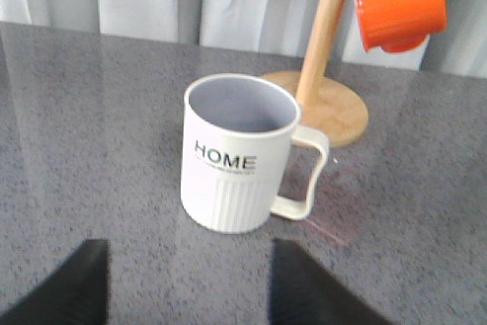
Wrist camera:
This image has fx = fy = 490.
To reach the cup at pixel x=241, y=121, the hand has to go right.
The remaining forward travel before the fingers are even with the cup at pixel x=241, y=121 is 28 cm.
